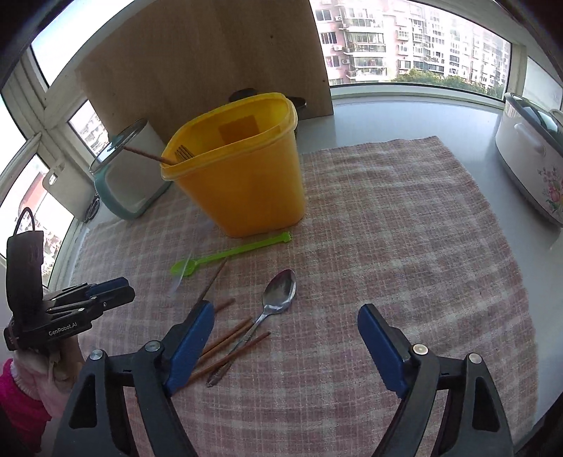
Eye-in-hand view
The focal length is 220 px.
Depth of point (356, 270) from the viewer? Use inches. about 9.1 inches
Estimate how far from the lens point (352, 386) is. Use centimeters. about 16.9 centimeters
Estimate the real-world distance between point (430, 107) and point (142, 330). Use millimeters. about 778 millimeters
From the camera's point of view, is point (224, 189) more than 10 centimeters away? yes
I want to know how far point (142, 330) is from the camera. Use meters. about 0.252 meters
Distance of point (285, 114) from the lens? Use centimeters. about 20.7 centimeters
